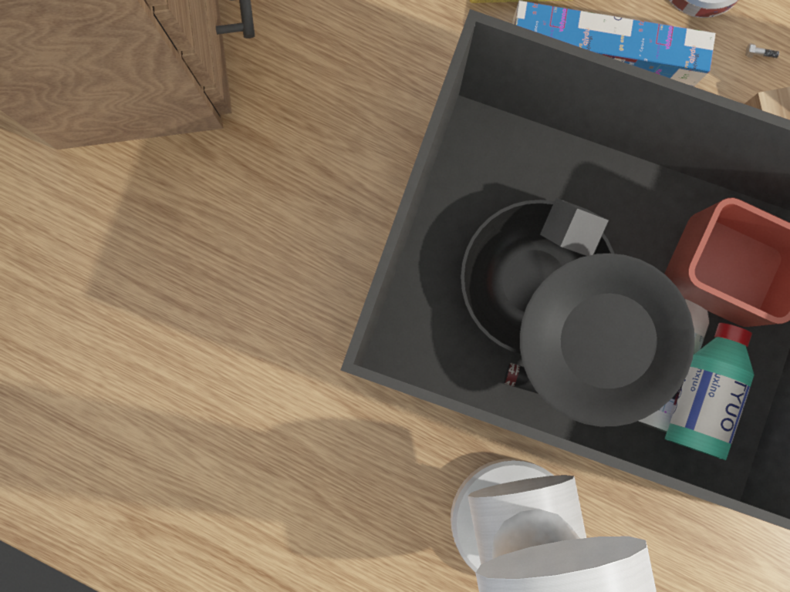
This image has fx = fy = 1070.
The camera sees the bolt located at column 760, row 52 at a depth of 1049 mm.
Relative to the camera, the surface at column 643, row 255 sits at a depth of 1040 mm.
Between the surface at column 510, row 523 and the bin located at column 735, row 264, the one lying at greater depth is the bin located at column 735, row 264.
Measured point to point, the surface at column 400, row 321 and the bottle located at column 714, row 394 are 298 mm apart.
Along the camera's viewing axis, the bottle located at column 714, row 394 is 939 mm out.
